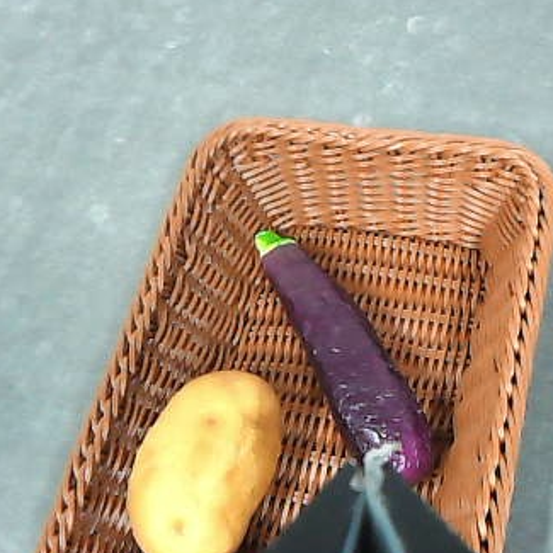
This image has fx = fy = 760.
Would nudging the camera leftward bring the purple eggplant closer to the middle of the view?
No
If someone looked at this image through the back of the sheet, on which side of the potato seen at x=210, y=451 would they see the purple eggplant, left or right?
Left
